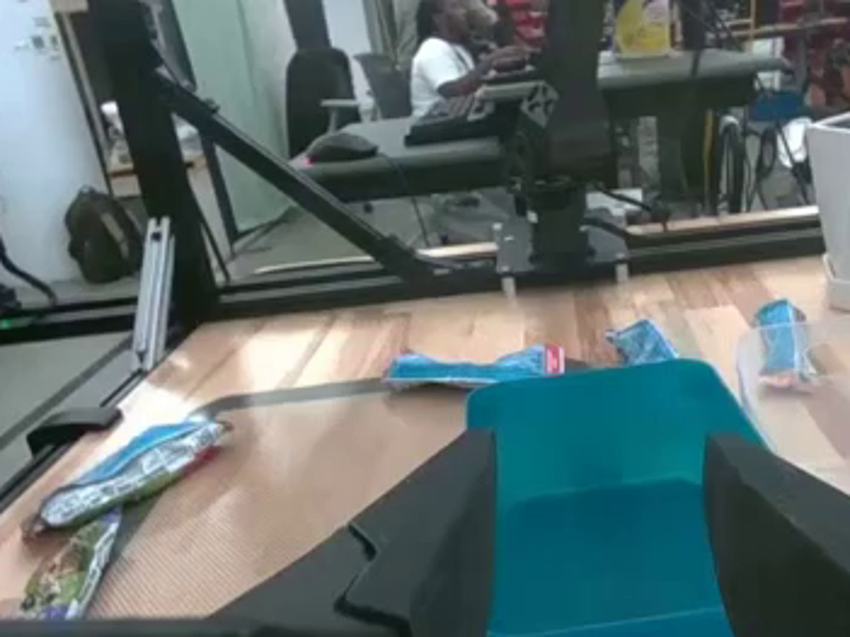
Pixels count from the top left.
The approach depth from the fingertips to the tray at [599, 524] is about 24 centimetres.
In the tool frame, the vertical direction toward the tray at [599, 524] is down.
